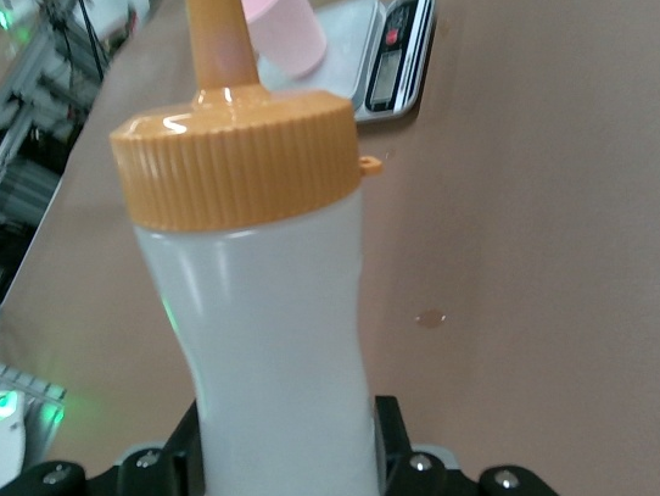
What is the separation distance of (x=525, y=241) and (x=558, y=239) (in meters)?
0.02

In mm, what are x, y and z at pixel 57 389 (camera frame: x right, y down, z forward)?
(-320, 166, 549)

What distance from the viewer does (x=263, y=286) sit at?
0.304ft

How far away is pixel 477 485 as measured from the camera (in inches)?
4.37

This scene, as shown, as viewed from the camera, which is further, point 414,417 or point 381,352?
point 381,352

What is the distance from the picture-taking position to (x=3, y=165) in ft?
4.31

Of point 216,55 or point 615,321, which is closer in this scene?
point 216,55

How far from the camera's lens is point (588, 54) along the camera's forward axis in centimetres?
36.5

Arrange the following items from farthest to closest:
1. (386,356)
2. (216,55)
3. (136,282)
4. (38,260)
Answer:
(38,260) → (136,282) → (386,356) → (216,55)

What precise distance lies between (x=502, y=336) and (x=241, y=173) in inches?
10.78

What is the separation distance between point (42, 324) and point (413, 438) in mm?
539

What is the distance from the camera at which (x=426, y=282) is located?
1.174 ft

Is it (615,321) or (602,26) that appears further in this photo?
(602,26)

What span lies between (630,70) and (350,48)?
244 millimetres

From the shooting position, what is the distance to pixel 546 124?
1.179 ft

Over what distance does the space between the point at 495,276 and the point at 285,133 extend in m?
0.28

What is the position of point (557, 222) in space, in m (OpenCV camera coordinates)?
(0.158, -0.018, 0.325)

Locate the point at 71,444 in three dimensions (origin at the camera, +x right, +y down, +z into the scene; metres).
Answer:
(-0.275, 0.209, 0.497)

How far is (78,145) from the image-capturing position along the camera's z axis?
0.79 meters

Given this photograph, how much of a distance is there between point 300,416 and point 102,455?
0.45m

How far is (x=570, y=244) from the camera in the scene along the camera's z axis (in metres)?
0.31

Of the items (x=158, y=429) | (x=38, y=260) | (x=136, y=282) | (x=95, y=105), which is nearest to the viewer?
(x=158, y=429)

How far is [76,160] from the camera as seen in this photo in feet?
2.54
